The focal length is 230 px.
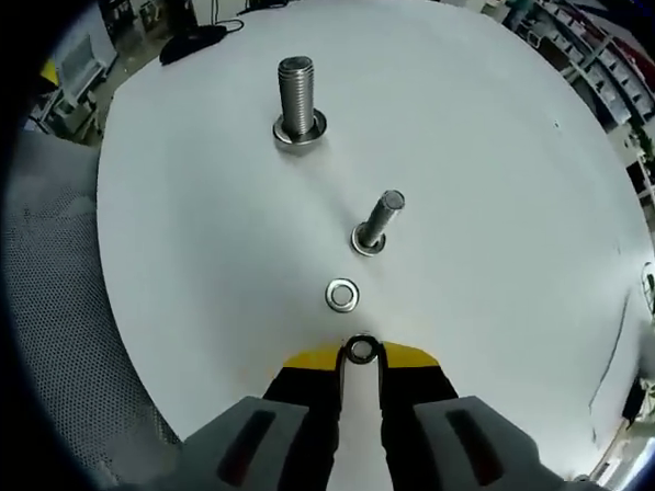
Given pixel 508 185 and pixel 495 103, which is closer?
pixel 508 185

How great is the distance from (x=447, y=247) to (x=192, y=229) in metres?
0.171

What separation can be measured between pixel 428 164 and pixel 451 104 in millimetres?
95

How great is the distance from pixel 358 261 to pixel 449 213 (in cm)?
7.4

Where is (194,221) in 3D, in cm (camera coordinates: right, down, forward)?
(-9.2, -1.6, 14.0)

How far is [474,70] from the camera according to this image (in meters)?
0.202

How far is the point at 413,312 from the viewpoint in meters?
0.128

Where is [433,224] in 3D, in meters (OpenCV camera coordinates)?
(0.070, -0.014, 0.142)

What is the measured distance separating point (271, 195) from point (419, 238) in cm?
9.9

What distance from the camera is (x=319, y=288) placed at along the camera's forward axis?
5.16 inches

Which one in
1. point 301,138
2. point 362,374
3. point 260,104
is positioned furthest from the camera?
point 260,104

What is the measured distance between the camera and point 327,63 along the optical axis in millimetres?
184

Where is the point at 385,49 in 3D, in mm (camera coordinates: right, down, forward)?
(62, -235, 197)

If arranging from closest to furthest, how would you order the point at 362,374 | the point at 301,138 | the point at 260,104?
the point at 362,374, the point at 301,138, the point at 260,104

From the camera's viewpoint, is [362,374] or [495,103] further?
[495,103]

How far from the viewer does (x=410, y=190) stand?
148mm

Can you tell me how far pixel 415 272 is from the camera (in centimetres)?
13.4

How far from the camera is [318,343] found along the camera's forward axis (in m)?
0.123

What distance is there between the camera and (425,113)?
6.64 inches

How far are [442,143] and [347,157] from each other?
8.4cm

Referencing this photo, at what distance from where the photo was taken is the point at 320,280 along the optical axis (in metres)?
0.132

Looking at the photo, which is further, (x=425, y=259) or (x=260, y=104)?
(x=260, y=104)

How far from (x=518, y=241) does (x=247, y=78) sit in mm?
291
